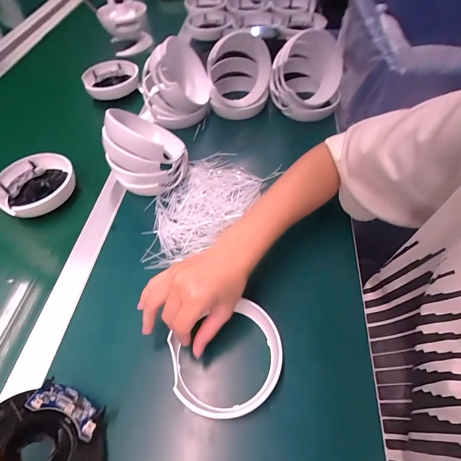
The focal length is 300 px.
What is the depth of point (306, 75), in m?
0.49
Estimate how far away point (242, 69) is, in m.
0.50
